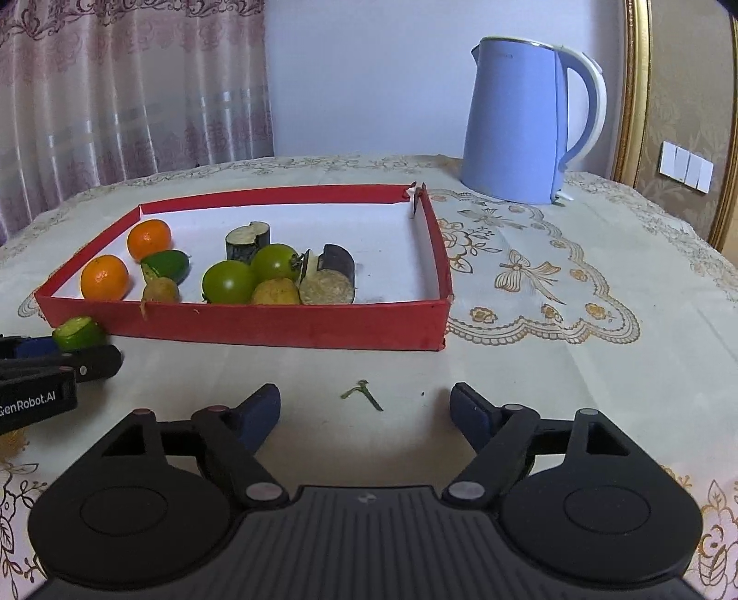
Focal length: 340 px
[INFO] direct distance the small green stem scrap seen at (364,390)–the tray seen at (277,323): 58mm
[INFO] depth reading for the tray seen at (277,323): 179mm
[INFO] farthest of the embroidered tablecloth seen at (554,277) and the spot at pixel (157,169): the spot at pixel (157,169)
[INFO] 3D distance between the blue electric kettle seen at (521,125) and the embroidered tablecloth seen at (554,277): 240mm
[INFO] the blue electric kettle seen at (521,125) depth (from camera): 368mm
